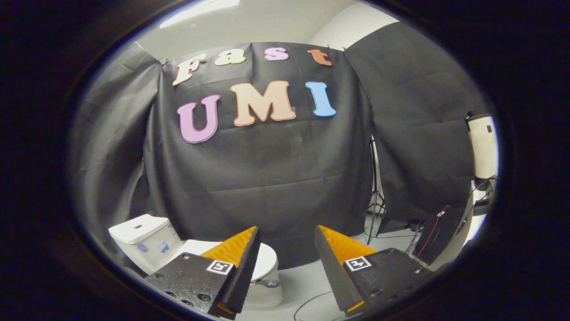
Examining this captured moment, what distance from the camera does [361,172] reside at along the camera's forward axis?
892 mm

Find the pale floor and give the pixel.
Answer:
(307, 281)

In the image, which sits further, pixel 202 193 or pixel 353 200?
pixel 353 200

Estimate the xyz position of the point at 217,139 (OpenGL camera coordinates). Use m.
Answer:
(-0.406, 0.158, -0.733)

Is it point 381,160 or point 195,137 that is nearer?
point 195,137

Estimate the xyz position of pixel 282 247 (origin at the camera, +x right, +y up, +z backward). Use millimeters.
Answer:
(-40, -590, -736)

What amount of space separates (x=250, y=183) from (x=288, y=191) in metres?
0.21

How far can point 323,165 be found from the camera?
0.80 m

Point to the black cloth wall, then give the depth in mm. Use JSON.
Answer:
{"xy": [267, 178], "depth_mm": 753}

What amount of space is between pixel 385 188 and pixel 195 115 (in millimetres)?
1505

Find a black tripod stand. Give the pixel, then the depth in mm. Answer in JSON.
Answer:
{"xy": [375, 195], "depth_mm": 971}

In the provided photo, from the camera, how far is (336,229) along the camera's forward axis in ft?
2.70

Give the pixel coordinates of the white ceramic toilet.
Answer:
(267, 276)

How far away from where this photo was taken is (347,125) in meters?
0.83

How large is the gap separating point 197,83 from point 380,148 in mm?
1468

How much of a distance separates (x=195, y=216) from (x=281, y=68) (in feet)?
4.08

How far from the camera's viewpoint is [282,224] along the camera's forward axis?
742 mm

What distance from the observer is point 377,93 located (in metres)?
0.85

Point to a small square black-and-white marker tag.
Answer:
(220, 267)

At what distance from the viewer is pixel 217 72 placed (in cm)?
71.5

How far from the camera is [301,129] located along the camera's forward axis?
812 millimetres

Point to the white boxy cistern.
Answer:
(141, 238)
